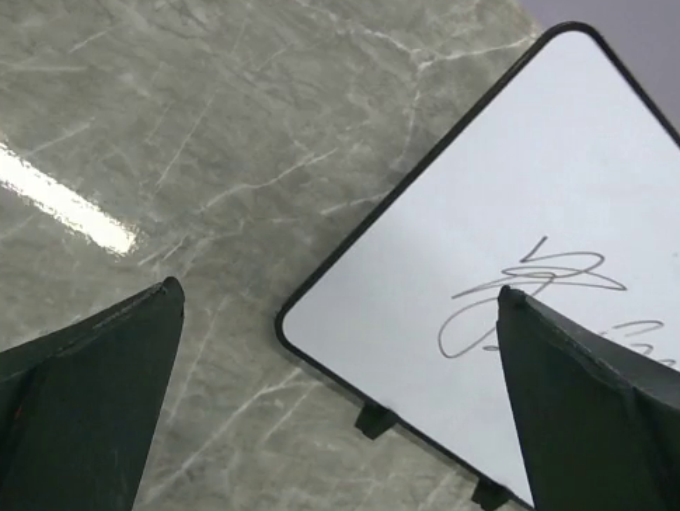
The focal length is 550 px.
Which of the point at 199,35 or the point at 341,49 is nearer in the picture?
the point at 199,35

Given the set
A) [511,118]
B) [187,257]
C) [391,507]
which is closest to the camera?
[511,118]

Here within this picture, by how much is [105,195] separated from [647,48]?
0.55 meters

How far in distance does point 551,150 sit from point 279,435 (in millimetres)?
290

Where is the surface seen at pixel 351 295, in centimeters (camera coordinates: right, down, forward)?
(0.8, 2.8, 39.3)

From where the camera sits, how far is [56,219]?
14.49 inches

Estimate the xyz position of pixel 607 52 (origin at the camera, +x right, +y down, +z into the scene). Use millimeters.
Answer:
(169, -128, 334)

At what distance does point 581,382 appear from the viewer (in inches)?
3.57

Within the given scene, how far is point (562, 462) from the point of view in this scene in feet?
0.32

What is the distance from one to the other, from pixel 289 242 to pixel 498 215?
0.542ft

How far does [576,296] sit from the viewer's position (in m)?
0.41

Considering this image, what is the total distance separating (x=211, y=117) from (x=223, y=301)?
140mm

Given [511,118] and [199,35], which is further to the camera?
[199,35]

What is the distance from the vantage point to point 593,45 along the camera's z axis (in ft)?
1.09

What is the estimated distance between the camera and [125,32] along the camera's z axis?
1.289ft

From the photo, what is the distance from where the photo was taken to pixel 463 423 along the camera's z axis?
17.86 inches

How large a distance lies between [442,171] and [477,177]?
2.5 cm

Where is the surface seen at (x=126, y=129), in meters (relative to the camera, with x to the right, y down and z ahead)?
(-0.151, -0.089, 0.391)

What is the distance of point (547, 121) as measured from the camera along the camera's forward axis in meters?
0.35

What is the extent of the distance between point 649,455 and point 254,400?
0.38m

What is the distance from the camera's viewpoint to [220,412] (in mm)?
411

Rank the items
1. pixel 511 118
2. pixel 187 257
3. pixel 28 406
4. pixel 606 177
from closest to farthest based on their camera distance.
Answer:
pixel 28 406 → pixel 511 118 → pixel 606 177 → pixel 187 257

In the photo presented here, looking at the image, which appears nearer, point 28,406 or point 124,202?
point 28,406
